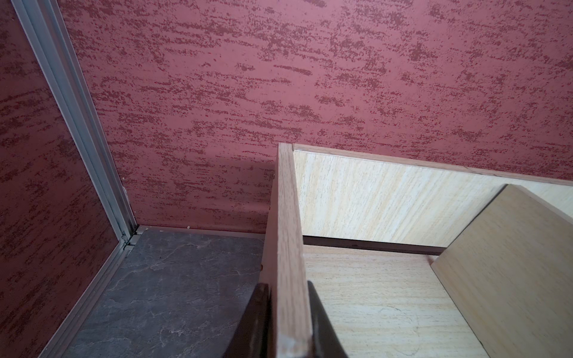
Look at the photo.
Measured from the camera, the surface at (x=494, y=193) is 173 mm away.
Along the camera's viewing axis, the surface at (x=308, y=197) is 167 mm out.
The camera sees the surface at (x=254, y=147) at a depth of 419 mm.
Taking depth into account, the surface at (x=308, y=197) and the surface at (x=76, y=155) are 451 mm apart.
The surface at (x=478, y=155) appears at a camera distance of 454 mm.
